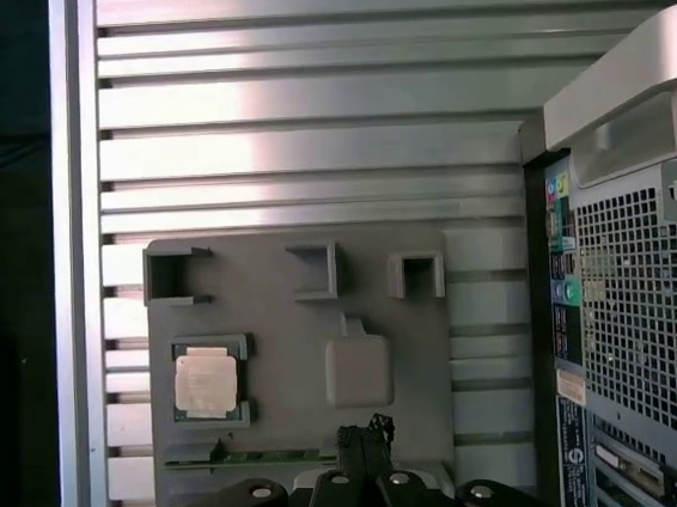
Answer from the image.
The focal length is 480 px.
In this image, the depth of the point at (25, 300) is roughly 1194 millimeters.
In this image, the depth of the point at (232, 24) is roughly 360 millimeters.
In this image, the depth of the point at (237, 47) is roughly 358 millimeters.
